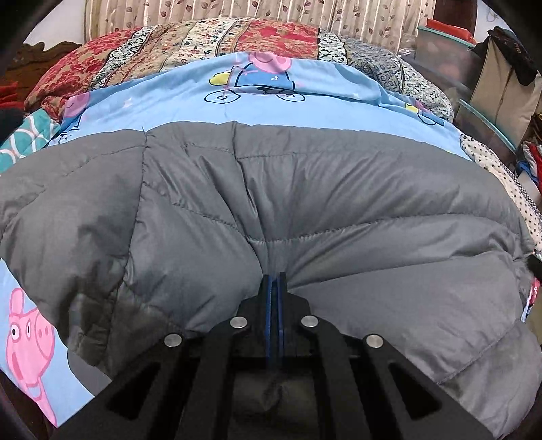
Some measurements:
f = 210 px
- Distance of the spot at (226, 103) from the lens (mm)? Roughly is fine.
- 362mm
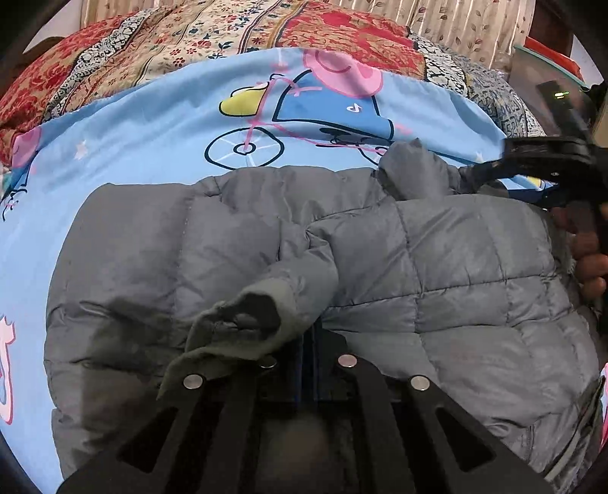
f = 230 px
- Distance of the spot at (183, 113) from the lens (mm)? Roughly is fine.
- 208mm
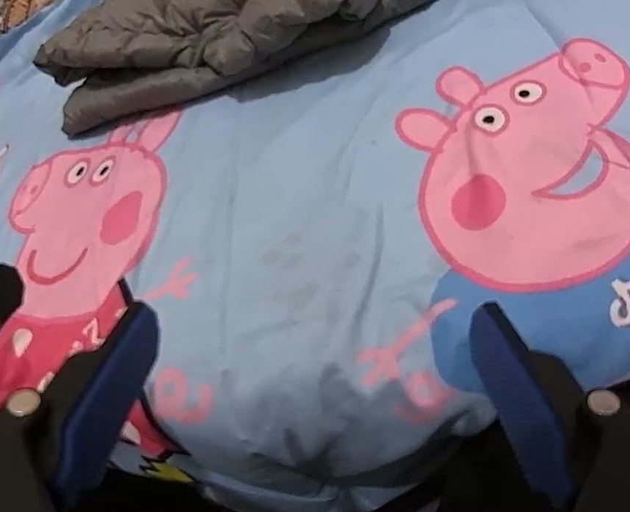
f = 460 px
- Distance of the spot at (432, 319) from the lens (mm)? Roughly is fine.
- 209mm
